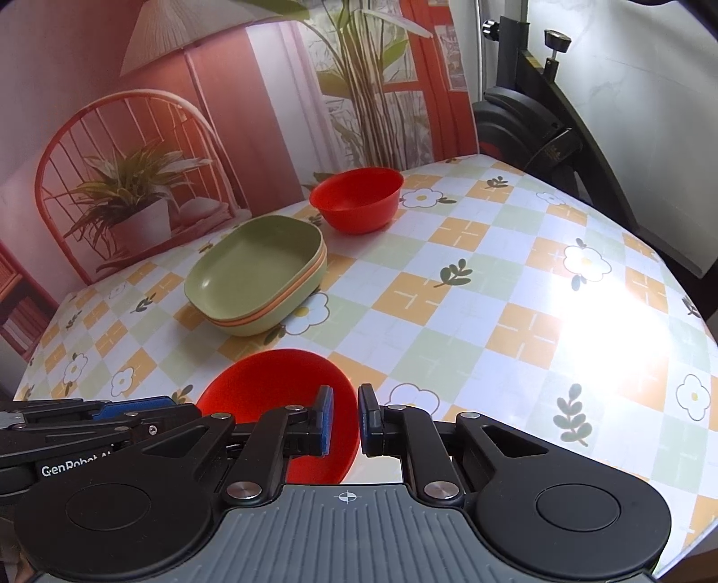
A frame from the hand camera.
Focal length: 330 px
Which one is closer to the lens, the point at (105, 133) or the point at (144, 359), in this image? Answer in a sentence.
Of the point at (144, 359) and the point at (105, 133), the one nearer the lens is the point at (144, 359).
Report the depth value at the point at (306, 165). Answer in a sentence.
The point at (306, 165) is at a depth of 610 mm.
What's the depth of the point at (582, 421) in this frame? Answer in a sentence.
The picture puts the point at (582, 421) at a depth of 184 mm.
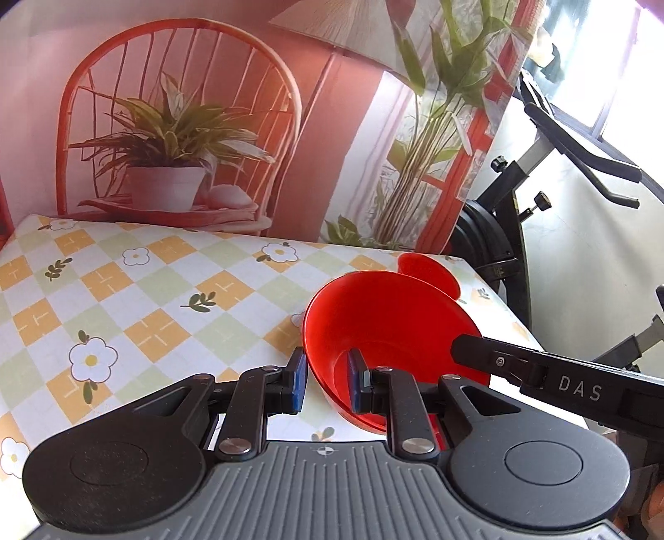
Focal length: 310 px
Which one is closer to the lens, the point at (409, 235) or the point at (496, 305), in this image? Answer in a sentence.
Of the point at (496, 305) and the point at (409, 235), the one nearer the lens is the point at (496, 305).
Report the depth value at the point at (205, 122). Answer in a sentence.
The point at (205, 122) is at a depth of 418 mm.
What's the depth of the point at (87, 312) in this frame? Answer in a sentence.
The picture puts the point at (87, 312) at a depth of 279 mm.
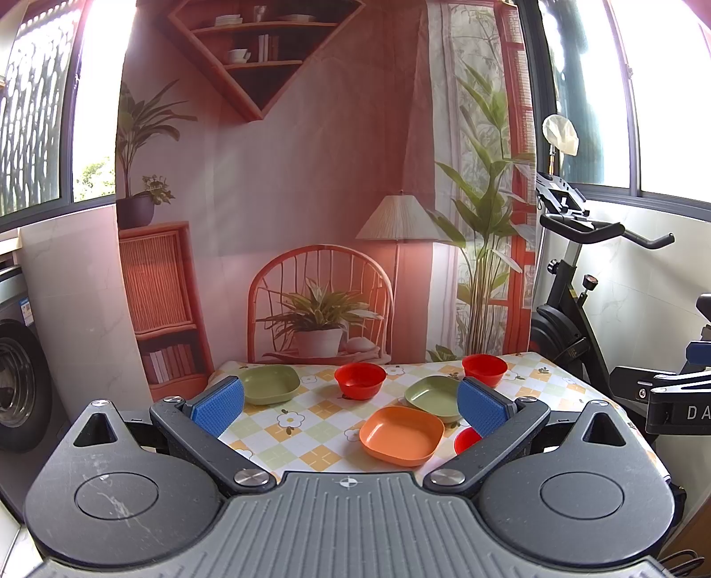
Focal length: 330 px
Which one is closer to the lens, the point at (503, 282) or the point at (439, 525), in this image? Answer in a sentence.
Of the point at (439, 525) and the point at (503, 282), the one nearer the lens is the point at (439, 525).
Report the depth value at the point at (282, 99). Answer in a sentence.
The point at (282, 99) is at a depth of 713 mm.
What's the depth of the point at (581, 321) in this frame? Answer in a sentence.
The picture puts the point at (581, 321) at a depth of 912 mm.
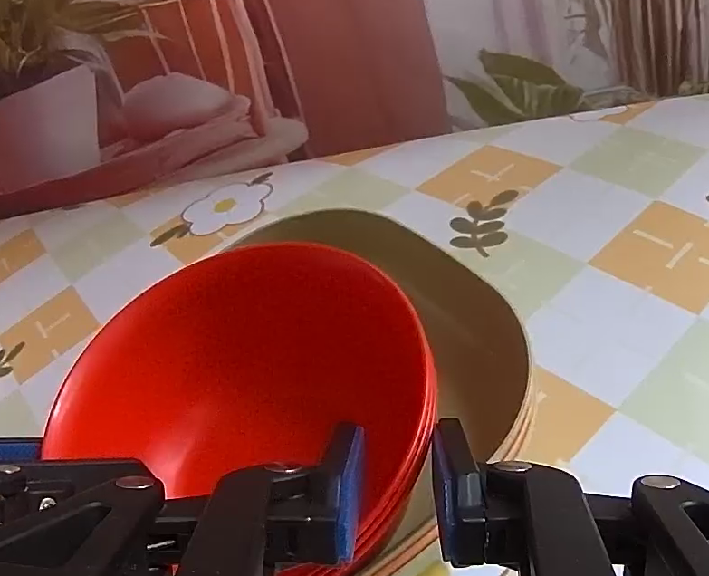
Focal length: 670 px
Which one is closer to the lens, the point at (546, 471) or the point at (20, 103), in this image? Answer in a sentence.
Of the point at (20, 103) and the point at (546, 471), the one nearer the lens is the point at (546, 471).
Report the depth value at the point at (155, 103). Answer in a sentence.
The point at (155, 103) is at a depth of 511 mm.
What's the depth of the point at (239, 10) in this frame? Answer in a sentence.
The picture puts the point at (239, 10) at a depth of 464 mm.
